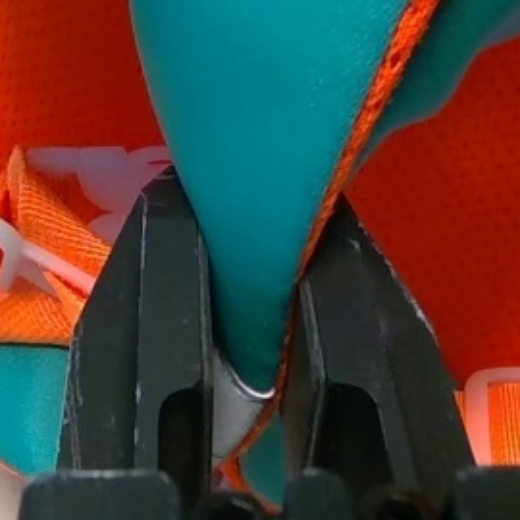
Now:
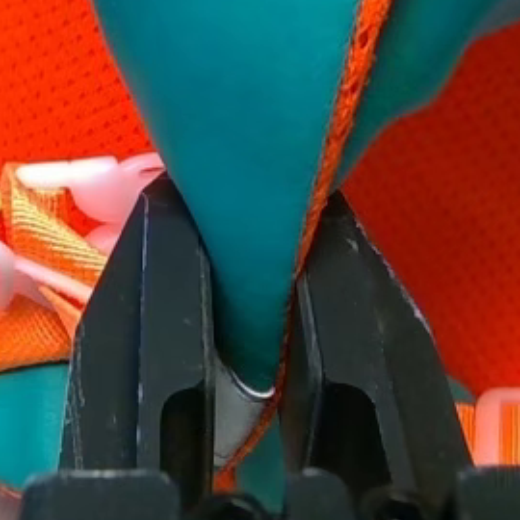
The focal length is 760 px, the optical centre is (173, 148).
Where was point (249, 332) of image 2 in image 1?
on the gripper
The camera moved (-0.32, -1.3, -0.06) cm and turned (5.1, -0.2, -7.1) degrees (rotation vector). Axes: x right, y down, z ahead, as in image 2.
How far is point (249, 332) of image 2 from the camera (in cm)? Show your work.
In image 1: it moves with the camera, so can't triangulate
Estimated depth ≈ 10.5 cm
